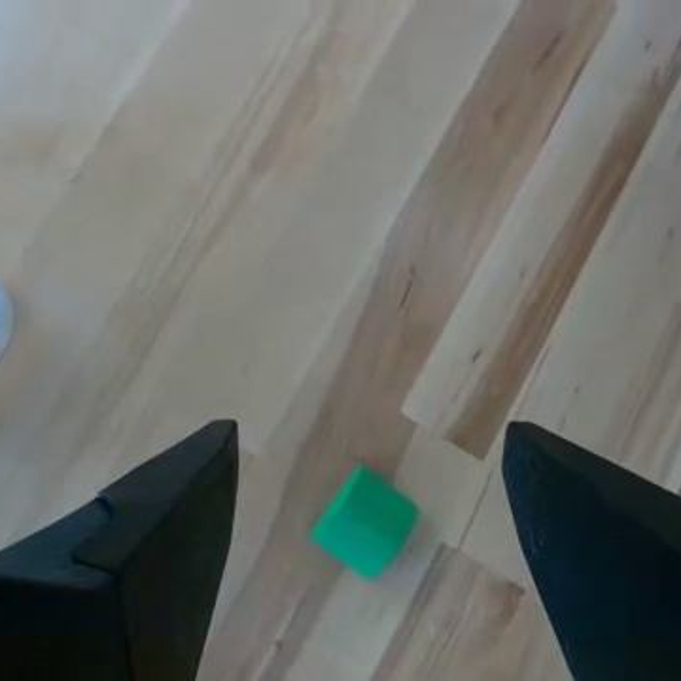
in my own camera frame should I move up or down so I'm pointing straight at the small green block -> Down.
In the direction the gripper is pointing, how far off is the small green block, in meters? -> 0.117 meters.
